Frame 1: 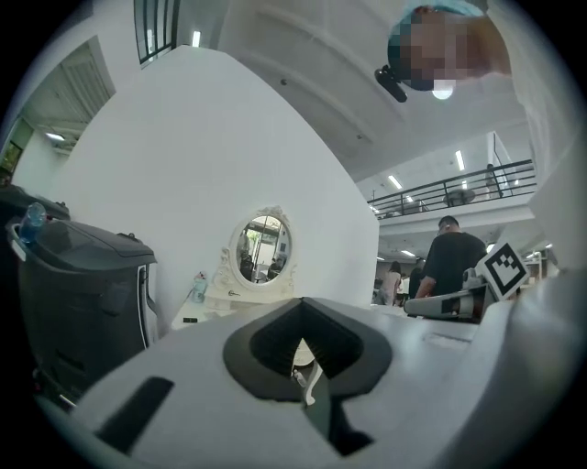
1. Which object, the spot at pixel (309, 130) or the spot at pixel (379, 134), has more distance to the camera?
the spot at pixel (379, 134)
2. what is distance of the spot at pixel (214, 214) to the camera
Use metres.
approximately 0.97 meters
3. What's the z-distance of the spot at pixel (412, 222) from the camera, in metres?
approximately 2.88 meters
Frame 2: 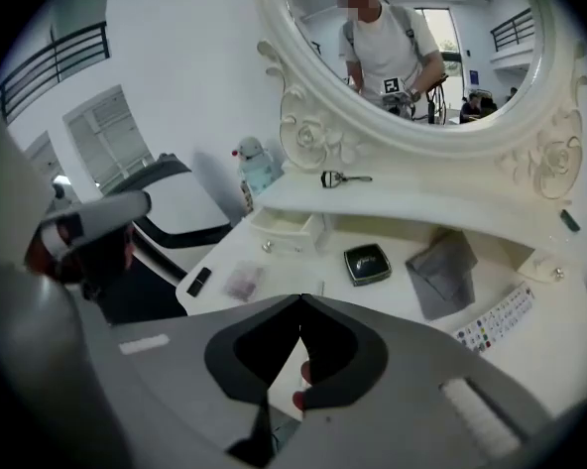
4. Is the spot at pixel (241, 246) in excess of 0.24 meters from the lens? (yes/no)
yes
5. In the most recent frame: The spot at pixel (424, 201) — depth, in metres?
approximately 0.18 meters
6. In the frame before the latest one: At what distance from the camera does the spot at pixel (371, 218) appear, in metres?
approximately 1.98 meters
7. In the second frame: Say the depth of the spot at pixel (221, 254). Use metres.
approximately 0.39 meters
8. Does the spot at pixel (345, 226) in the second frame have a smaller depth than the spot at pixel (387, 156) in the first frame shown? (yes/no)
yes
